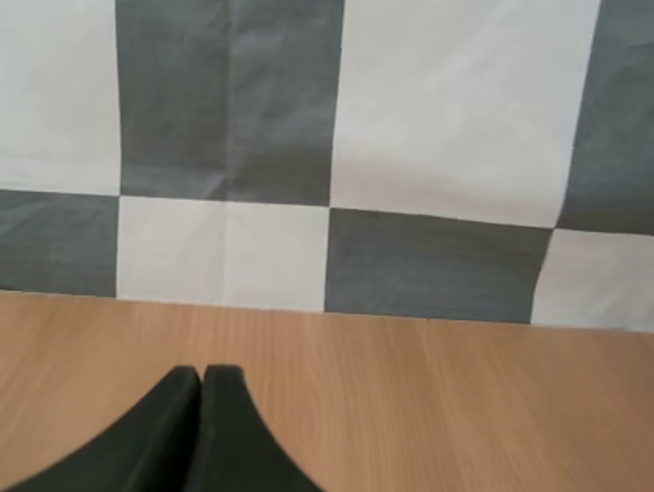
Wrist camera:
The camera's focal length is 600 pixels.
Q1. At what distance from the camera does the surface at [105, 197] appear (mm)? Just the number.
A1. 428

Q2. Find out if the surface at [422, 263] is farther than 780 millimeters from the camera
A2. no

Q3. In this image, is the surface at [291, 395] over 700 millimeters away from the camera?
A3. no

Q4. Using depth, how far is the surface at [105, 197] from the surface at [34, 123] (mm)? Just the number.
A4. 73

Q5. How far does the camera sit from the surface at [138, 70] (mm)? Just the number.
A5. 403

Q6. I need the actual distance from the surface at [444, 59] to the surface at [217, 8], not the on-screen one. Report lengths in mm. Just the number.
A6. 154

